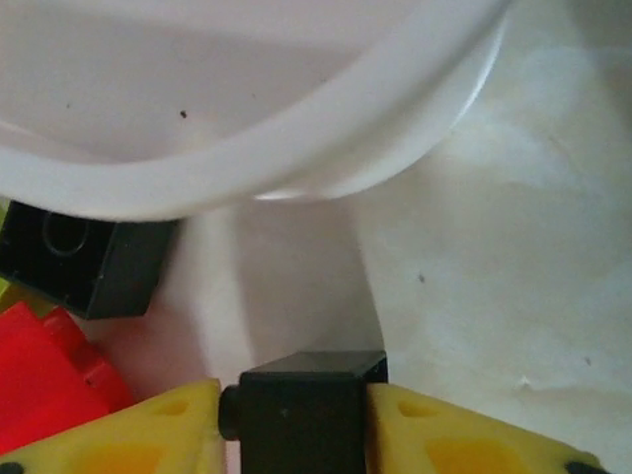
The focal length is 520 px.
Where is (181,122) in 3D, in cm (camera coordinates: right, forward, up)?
(-3.3, 12.6, 2.8)

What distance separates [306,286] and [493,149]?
48mm

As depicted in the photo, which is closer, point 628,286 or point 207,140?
point 628,286

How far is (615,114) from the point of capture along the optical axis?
99mm

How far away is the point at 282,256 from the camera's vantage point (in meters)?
0.117

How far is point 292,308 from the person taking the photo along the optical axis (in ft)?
0.377

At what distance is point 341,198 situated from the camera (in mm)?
114

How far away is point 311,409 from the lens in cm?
7.8

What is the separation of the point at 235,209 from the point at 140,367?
0.045 metres

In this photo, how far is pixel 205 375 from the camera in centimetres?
12.0

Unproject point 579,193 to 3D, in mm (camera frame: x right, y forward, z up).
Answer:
(49, 99, 8)

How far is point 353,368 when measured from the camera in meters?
0.084

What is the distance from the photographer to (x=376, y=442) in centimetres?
8.0

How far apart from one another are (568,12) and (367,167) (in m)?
0.050

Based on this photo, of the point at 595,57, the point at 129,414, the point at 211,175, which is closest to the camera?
the point at 211,175

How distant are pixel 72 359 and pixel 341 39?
90mm

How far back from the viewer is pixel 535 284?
0.329ft

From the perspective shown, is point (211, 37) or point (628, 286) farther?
point (211, 37)

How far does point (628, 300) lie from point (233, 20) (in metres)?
0.104

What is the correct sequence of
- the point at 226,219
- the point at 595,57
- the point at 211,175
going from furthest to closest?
1. the point at 226,219
2. the point at 595,57
3. the point at 211,175

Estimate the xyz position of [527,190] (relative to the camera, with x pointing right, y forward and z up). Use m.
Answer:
(0.041, 0.102, 0.009)

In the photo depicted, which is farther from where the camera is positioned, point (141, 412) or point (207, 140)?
point (207, 140)
